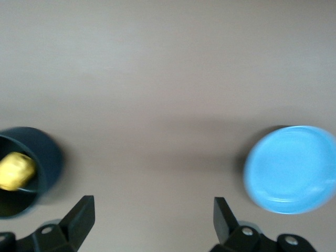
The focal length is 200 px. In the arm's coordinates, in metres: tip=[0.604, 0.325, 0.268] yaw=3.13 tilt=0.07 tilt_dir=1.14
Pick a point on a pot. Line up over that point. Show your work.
Pot: at (48, 157)
Where the gripper would land: (166, 132)
Offset right in the picture ≈ -0.230 m
Offset up in the picture ≈ -0.039 m
Picture right, in the arm's axes = (cos(yaw), sin(yaw)) = (cos(3.13), sin(3.13)) = (-1.000, 0.012)
Picture up, in the arm's axes = (-sin(yaw), cos(yaw)) = (-0.012, -1.000)
Move = offset right × picture right + offset up × picture up = -0.230 × (-1.000, 0.012) + (-0.039) × (-0.012, -1.000) = (0.230, 0.036) m
Goal = tip + move = (0.604, 0.325) + (0.230, 0.036) = (0.834, 0.361) m
Length of the move = √(0.230² + 0.036²) = 0.233 m
Lined up before the move (within 0.02 m)? 0.233 ≥ 0.02, so no
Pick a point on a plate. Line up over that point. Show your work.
Plate: at (291, 169)
Where the gripper would land: (166, 132)
Offset right in the picture ≈ 0.274 m
Offset up in the picture ≈ -0.087 m
Picture right, in the arm's axes = (cos(yaw), sin(yaw)) = (cos(3.13), sin(3.13)) = (-1.000, 0.012)
Picture up, in the arm's axes = (-sin(yaw), cos(yaw)) = (-0.012, -1.000)
Move = offset right × picture right + offset up × picture up = 0.274 × (-1.000, 0.012) + (-0.087) × (-0.012, -1.000) = (-0.273, 0.090) m
Goal = tip + move = (0.604, 0.325) + (-0.273, 0.090) = (0.331, 0.415) m
Length of the move = √((-0.273)² + 0.090²) = 0.287 m
Lined up before the move (within 0.02 m)? 0.287 ≥ 0.02, so no
